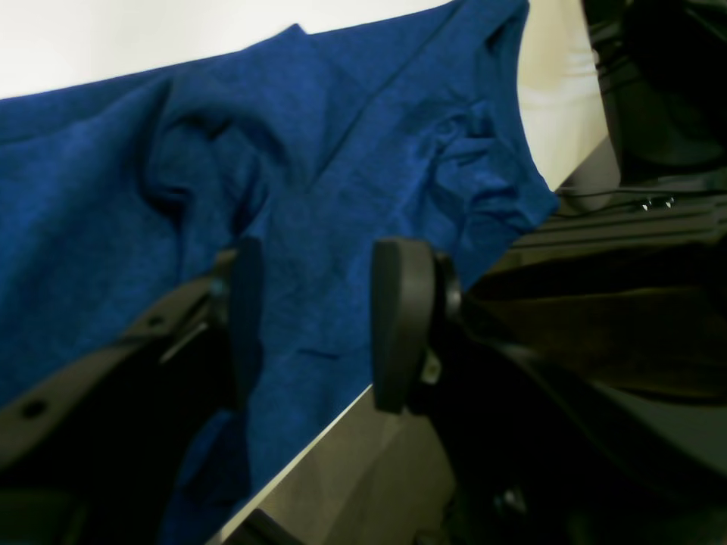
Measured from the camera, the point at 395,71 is 240 mm away.
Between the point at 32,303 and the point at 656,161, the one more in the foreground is the point at 32,303.
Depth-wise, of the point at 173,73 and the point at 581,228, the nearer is the point at 173,73.
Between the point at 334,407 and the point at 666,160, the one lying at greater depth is the point at 666,160.
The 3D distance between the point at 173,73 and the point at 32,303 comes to 100 mm.
